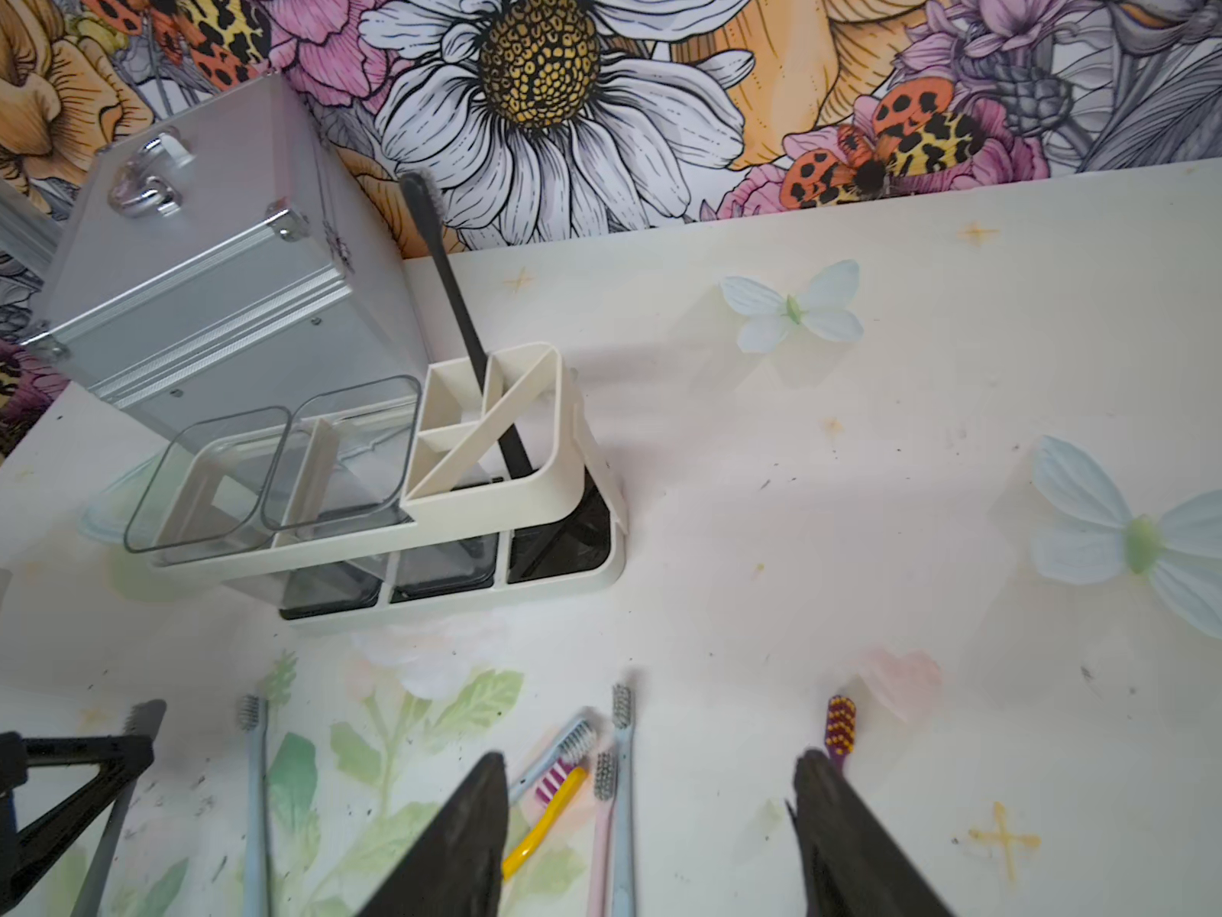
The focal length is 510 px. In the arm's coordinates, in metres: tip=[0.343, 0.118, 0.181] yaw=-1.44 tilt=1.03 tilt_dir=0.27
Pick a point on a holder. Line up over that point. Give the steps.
Holder: at (502, 496)
Where the gripper would land: (736, 802)
Offset right in the image ≈ -0.082 m
Offset up in the image ≈ 0.104 m
Image right, in the arm's axes = (cos(yaw), sin(yaw)) = (cos(-1.44), sin(-1.44)) = (0.130, -0.991)
Image up, in the arm's axes = (-sin(yaw), cos(yaw)) = (0.991, 0.130)
Move = offset right * image right + offset up * image up = -0.082 * (0.130, -0.991) + 0.104 * (0.991, 0.130) = (0.092, 0.095) m
Target = tip + move = (0.343, 0.118) + (0.092, 0.095) = (0.435, 0.213) m
Length of the move = sqrt(0.092^2 + 0.095^2) = 0.132 m
Lined up to begin with (within 0.02 m)? 0.132 >= 0.02, so no
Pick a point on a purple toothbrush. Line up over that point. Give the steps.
Purple toothbrush: at (840, 717)
Where the gripper would land: (736, 802)
Offset right in the image ≈ 0.053 m
Offset up in the image ≈ 0.031 m
Image right, in the arm's axes = (cos(yaw), sin(yaw)) = (cos(-1.44), sin(-1.44)) = (0.130, -0.991)
Image up, in the arm's axes = (-sin(yaw), cos(yaw)) = (0.991, 0.130)
Move = offset right * image right + offset up * image up = 0.053 * (0.130, -0.991) + 0.031 * (0.991, 0.130) = (0.038, -0.048) m
Target = tip + move = (0.343, 0.118) + (0.038, -0.048) = (0.381, 0.070) m
Length of the move = sqrt(0.038^2 + (-0.048)^2) = 0.061 m
Lined up to begin with (within 0.02 m)? 0.061 >= 0.02, so no
